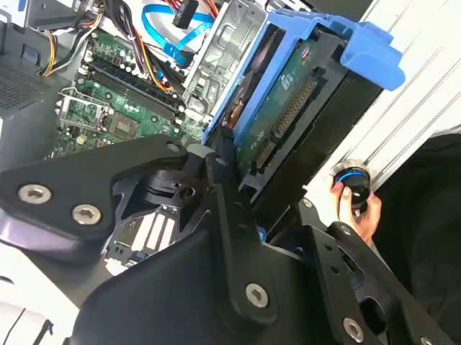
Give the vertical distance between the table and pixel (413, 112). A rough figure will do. Its height is 0 cm.
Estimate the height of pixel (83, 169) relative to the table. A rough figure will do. It's 37 cm up.
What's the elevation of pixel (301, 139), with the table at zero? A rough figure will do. Its height is 34 cm.
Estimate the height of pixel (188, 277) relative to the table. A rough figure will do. Its height is 39 cm.
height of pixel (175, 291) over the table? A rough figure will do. Its height is 40 cm.
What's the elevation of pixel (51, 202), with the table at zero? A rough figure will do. Its height is 39 cm.
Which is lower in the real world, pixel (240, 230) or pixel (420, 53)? Pixel (420, 53) is lower.
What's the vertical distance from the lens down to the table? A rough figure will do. It's 44 cm up.
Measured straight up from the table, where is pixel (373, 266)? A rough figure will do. Its height is 37 cm.
